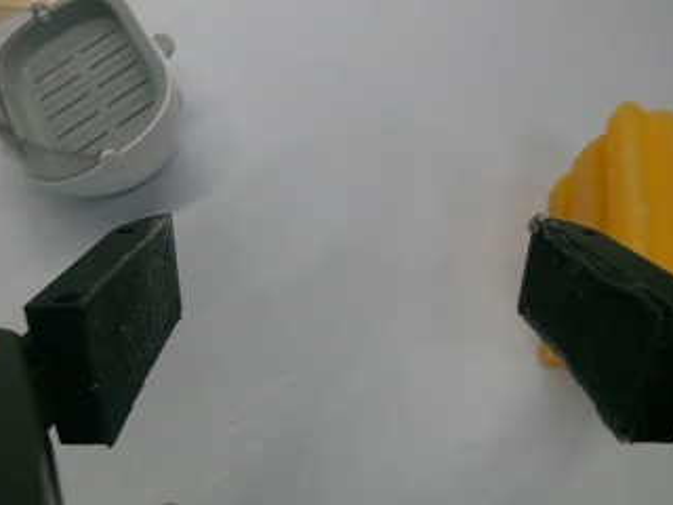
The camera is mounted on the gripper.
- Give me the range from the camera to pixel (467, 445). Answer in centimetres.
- Roughly 19.8 centimetres from the viewpoint.
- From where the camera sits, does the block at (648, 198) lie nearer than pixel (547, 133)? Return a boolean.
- True
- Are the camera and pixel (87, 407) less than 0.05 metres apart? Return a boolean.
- False
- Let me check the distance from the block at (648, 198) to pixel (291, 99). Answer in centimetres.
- About 20.1 centimetres apart.
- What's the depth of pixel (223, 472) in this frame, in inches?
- About 7.4 inches from the camera.
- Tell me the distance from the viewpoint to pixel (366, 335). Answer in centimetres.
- It's about 21.9 centimetres away.
